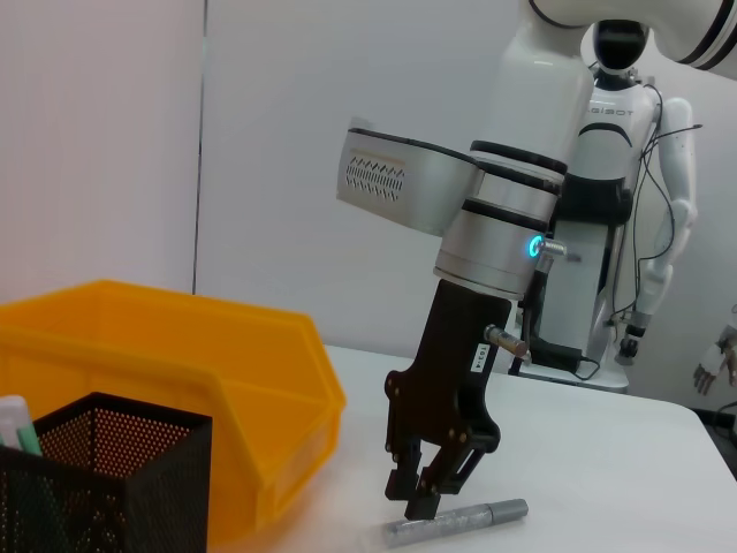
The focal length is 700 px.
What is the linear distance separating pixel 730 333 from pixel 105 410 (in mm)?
2354

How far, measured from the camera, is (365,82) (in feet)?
2.623

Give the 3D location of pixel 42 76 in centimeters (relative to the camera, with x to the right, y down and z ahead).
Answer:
(-26.1, -16.6, 58.1)

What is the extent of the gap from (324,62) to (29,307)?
454 millimetres

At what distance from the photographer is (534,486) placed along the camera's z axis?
548mm

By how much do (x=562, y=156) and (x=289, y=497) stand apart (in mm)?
260

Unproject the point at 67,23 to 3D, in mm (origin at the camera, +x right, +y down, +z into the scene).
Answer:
(-248, -217, 600)

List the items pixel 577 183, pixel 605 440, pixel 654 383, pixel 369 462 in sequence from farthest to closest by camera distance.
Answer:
pixel 654 383 > pixel 577 183 > pixel 605 440 > pixel 369 462

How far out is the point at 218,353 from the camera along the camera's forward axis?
535 mm

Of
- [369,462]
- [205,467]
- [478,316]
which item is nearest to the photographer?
[205,467]

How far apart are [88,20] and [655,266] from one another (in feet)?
6.403

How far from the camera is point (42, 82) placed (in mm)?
582

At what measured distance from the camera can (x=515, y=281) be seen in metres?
0.389

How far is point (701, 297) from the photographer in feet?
8.626

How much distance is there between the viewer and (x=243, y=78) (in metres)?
0.828

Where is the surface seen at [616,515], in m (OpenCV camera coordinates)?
(0.187, 0.173, 0.518)

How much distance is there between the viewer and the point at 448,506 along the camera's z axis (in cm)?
50.7

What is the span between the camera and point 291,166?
83.5 centimetres

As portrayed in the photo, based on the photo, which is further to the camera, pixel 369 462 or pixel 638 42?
pixel 638 42

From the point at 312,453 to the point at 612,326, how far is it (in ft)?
7.076

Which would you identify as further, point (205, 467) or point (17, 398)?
point (205, 467)

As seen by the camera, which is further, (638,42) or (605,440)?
(638,42)

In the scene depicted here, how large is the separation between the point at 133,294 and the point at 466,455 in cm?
29.4
